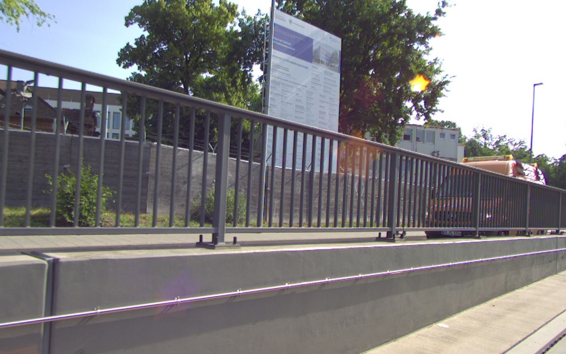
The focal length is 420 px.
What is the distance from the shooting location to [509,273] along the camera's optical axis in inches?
273

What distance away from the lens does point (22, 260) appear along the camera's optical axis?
224 inches

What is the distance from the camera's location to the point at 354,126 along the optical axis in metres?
34.7

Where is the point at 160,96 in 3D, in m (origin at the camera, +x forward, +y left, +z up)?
(2.54, 0.77, 0.48)

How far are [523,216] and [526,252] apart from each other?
0.83 meters

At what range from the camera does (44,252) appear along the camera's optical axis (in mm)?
6630

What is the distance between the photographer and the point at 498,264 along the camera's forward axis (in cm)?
648

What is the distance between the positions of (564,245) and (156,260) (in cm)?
841

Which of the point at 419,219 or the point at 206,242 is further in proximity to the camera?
the point at 206,242

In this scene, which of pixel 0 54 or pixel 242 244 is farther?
pixel 242 244

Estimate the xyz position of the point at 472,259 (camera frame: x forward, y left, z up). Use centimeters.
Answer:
(577, -245, -105)

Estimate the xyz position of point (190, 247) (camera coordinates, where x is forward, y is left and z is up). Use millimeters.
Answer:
(8847, 2022, -1474)

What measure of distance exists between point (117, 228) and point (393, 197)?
3.26 m

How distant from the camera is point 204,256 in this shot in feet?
23.2

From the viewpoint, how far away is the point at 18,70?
6.48ft

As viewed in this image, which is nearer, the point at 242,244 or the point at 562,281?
the point at 562,281

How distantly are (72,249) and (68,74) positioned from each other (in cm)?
576

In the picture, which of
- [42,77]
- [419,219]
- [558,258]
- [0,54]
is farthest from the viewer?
[558,258]

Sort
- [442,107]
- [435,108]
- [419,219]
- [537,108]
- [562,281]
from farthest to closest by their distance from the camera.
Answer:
[537,108], [435,108], [442,107], [562,281], [419,219]

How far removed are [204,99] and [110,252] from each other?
558cm

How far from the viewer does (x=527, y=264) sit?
764cm

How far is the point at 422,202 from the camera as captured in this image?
5353 millimetres

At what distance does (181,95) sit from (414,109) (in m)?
30.2
